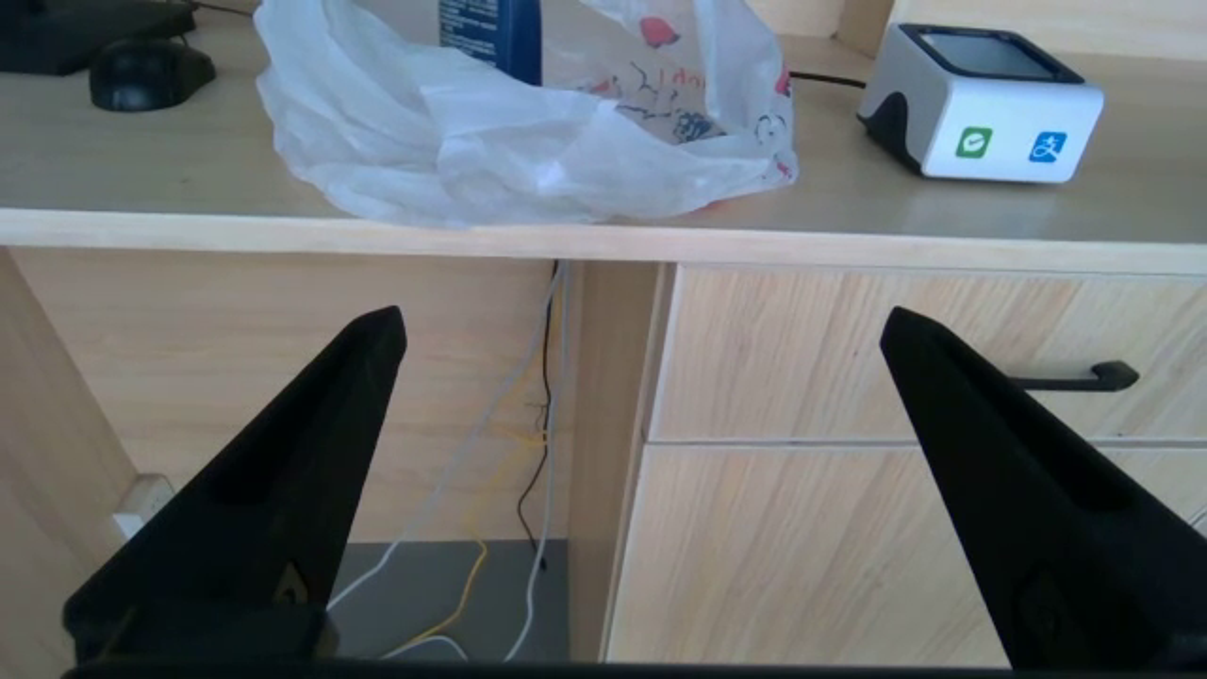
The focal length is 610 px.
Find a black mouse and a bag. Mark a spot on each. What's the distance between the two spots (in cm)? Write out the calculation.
Black mouse: pixel (148, 74), depth ≈ 38.1 cm
Bag: pixel (442, 172), depth ≈ 20.2 cm
Offset across the image ≈ 25.5 cm
Depth offset = 38.1 − 20.2 = 17.9 cm
Total distance = √(offset across the image² + depth offset²) = √(25.5² + 17.9²) = 31.2 cm
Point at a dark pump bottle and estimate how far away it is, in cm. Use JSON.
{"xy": [487, 27], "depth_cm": 30.4}
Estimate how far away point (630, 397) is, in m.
0.409
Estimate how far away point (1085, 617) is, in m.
0.073
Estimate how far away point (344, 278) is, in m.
0.819
